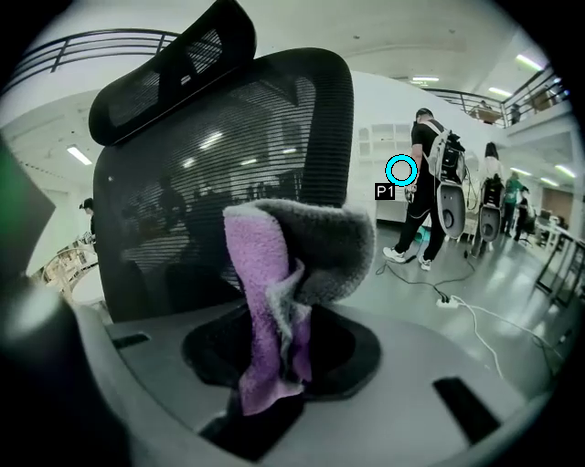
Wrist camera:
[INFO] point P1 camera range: 5.4 feet
